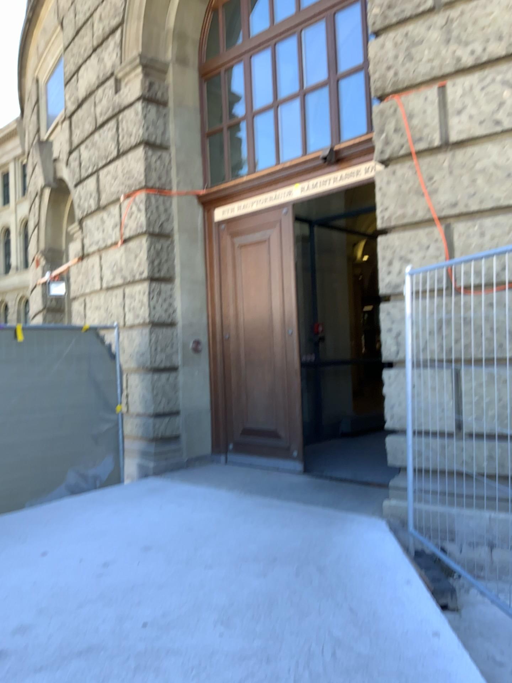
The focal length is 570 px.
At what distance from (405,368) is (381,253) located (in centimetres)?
93

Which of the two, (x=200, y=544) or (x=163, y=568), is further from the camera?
(x=200, y=544)

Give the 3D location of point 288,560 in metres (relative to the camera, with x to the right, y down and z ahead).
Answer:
(0.20, 1.41, 3.67)

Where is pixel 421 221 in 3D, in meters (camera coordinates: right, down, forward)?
(1.19, -0.86, 4.17)

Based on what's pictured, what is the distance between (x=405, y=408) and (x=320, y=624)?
1.69m

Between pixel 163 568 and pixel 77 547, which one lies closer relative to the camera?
pixel 163 568

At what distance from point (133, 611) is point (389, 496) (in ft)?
7.17

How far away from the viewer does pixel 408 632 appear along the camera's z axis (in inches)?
108

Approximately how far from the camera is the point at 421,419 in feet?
13.9

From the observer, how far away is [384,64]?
14.2 ft

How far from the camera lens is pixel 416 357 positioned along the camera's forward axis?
402cm

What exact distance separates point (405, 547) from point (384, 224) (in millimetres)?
2332

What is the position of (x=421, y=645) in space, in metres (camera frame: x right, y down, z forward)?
(0.75, 1.40, 2.63)

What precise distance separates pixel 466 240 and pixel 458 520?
1.92 m

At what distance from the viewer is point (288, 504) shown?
15.8ft

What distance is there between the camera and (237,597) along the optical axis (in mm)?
3207

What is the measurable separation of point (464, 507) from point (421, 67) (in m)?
3.13

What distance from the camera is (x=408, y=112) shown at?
4.24 metres

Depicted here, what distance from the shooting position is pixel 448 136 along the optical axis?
4055 millimetres

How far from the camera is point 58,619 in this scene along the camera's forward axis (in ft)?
10.0
